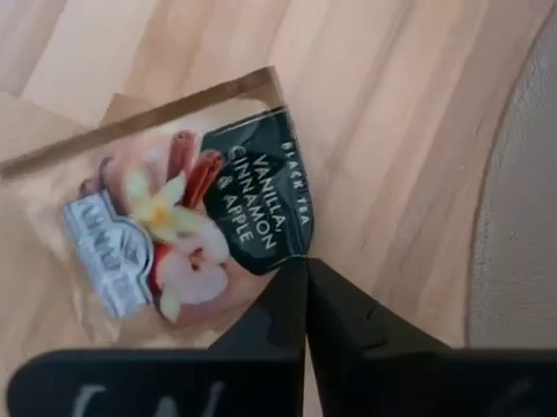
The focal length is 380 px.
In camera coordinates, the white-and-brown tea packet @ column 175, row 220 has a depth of 0.097 m.
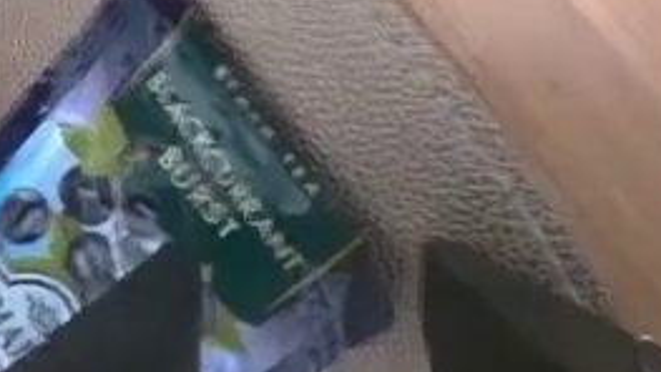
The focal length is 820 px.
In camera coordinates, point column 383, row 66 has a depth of 0.111 m.
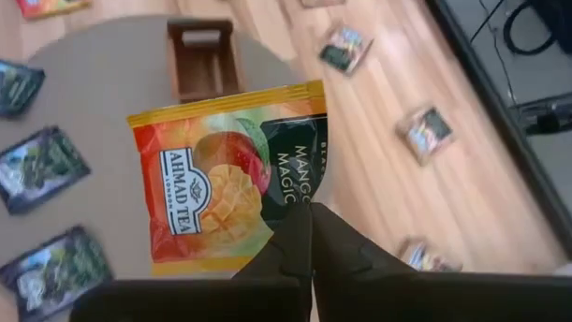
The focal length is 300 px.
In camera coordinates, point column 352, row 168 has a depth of 0.373 m.
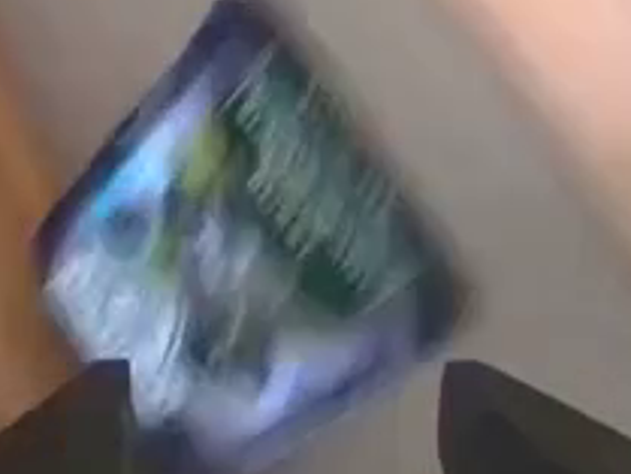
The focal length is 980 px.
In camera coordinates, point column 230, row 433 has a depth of 0.176 m.
